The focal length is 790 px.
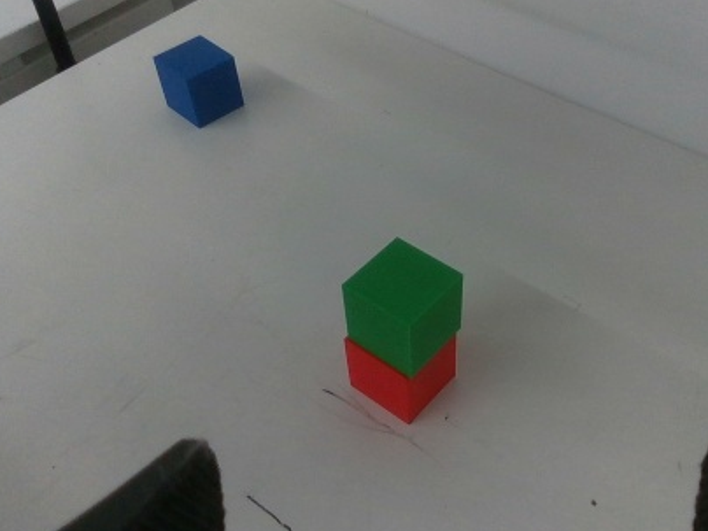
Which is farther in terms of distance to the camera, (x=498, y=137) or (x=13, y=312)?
(x=498, y=137)

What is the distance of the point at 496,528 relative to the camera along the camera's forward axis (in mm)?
453

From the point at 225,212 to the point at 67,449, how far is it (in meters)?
0.218

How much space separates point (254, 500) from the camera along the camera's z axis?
1.560ft

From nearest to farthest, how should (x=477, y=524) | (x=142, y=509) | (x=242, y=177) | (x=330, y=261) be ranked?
(x=142, y=509)
(x=477, y=524)
(x=330, y=261)
(x=242, y=177)

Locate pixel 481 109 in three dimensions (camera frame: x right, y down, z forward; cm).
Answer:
(11.4, -14.0, 70.7)

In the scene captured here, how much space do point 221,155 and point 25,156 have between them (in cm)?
16.7

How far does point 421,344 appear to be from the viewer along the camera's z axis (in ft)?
1.431

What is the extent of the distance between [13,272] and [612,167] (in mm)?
475

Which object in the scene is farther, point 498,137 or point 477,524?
point 498,137

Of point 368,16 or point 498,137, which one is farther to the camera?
point 368,16

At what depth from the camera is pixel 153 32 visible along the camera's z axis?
828 millimetres

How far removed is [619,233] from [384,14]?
1.212 feet

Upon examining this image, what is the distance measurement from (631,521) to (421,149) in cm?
35.0

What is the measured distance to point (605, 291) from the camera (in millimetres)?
560

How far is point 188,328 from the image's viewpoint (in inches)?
22.35

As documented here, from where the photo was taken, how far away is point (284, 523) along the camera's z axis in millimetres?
465

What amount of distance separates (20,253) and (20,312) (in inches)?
2.37

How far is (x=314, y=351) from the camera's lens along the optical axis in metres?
0.545

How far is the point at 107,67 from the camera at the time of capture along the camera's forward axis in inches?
31.06

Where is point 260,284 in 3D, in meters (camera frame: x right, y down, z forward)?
(-0.068, 0.014, 0.589)

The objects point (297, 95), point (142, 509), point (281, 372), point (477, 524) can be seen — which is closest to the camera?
point (142, 509)

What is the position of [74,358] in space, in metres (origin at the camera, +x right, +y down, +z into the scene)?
(-0.189, 0.063, 0.558)
